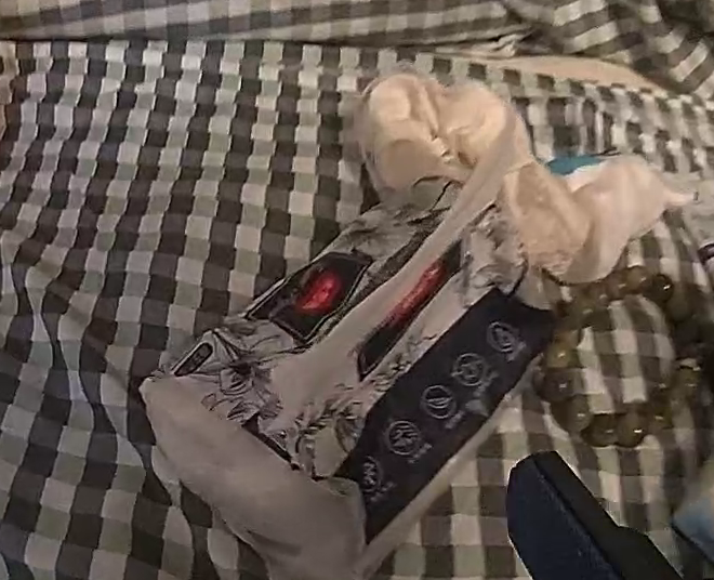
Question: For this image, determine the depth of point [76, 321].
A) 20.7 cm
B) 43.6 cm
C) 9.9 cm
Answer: A

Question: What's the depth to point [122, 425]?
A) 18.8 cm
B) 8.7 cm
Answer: A

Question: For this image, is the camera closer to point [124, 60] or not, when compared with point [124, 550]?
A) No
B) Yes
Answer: A

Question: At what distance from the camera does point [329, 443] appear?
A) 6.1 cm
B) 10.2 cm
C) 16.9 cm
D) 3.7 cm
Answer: C

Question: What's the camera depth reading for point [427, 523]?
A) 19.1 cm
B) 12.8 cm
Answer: A

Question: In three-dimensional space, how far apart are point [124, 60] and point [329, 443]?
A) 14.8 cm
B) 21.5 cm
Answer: B

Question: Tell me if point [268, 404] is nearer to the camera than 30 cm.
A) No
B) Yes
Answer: B

